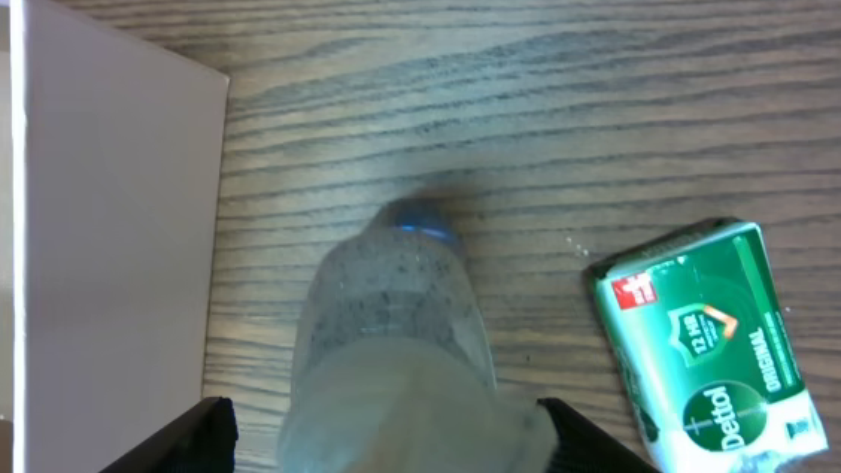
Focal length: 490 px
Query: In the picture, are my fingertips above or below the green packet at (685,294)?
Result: Below.
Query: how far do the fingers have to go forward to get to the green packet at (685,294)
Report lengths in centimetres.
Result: 7 centimetres.
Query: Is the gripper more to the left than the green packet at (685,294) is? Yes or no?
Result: Yes.
